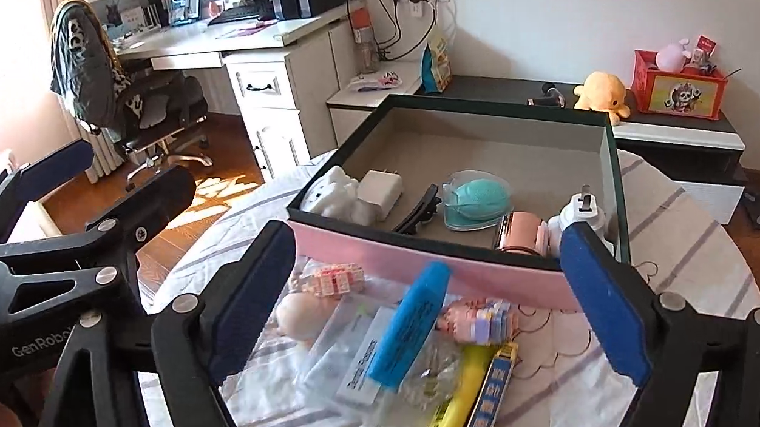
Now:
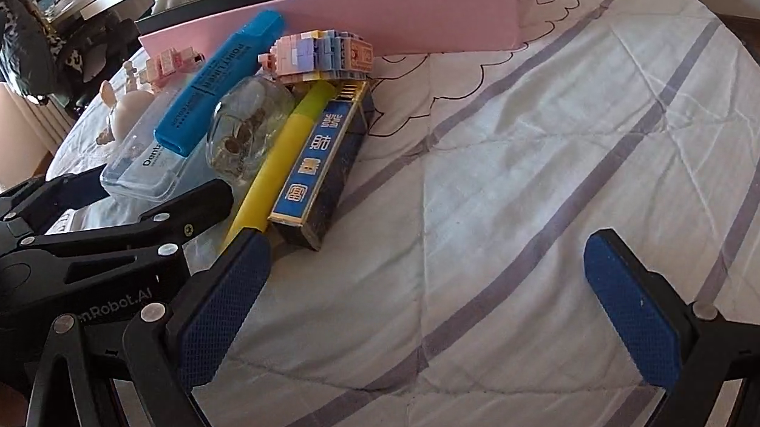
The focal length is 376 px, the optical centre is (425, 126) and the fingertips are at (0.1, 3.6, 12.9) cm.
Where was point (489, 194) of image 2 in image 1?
[587, 425]
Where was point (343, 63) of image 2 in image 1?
[507, 335]
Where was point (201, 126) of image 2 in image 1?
[403, 371]
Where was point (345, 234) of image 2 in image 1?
out of view
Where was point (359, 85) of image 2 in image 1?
[514, 346]
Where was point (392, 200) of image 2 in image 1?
[531, 424]
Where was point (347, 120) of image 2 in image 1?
[508, 375]
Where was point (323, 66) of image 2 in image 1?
[494, 339]
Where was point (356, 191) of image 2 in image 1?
[508, 414]
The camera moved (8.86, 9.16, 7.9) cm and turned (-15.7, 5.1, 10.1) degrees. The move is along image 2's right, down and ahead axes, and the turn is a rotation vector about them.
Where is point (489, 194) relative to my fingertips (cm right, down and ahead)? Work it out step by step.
Same point in image 1: (587, 425)
Lens distortion: too large to triangulate
Depth by eye ≈ 13.5 cm
Right of the camera = (x - centre x) · depth / focal length = (489 - 425) · 13.5 / 376 = 2.3 cm
Down from the camera = (y - centre y) · depth / focal length = (194 - 126) · 13.5 / 376 = 2.4 cm
From the fingertips = (right, down, depth) - fingertips = (2.3, 2.4, 13.5) - (0.1, 3.6, 12.9) = (2.2, -1.2, 0.6) cm
Between the fingers? maybe
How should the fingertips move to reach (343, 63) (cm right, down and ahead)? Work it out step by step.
Same point in image 1: (507, 335)
Lens distortion: too large to triangulate
Depth by eye ≈ 16.9 cm
Right of the camera = (x - centre x) · depth / focal length = (343 - 425) · 16.9 / 376 = -3.7 cm
Down from the camera = (y - centre y) · depth / focal length = (63 - 126) · 16.9 / 376 = -2.8 cm
From the fingertips = (right, down, depth) - fingertips = (-3.7, -2.8, 16.9) - (0.1, 3.6, 12.9) = (-3.8, -6.4, 4.0) cm
Between the fingers? no
